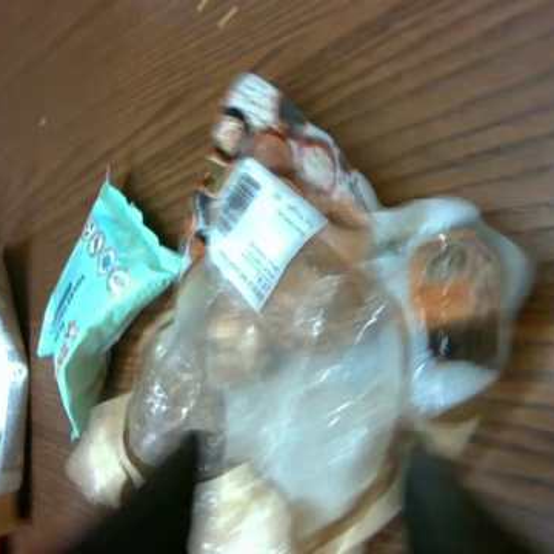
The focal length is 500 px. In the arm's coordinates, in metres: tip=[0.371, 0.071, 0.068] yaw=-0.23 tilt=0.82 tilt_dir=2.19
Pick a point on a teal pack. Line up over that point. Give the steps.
Teal pack: pixel (120, 270)
Spot straight below the gripper: (458, 401)
Offset right in the picture ≈ -0.163 m
Offset up in the picture ≈ 0.047 m
Picture right, in the arm's axes = (cos(yaw), sin(yaw)) = (cos(-0.23), sin(-0.23)) = (0.974, -0.228)
Picture up, in the arm's axes = (-sin(yaw), cos(yaw)) = (0.228, 0.974)
Move = offset right × picture right + offset up × picture up = -0.163 × (0.974, -0.228) + 0.047 × (0.228, 0.974) = (-0.148, 0.083) m
New position = tip + move = (0.371, 0.071) + (-0.148, 0.083) = (0.223, 0.154) m
Length of the move = √((-0.148)² + 0.083²) = 0.170 m
Lined up before moving (within 0.02 m)? 0.170 ≥ 0.02, so no
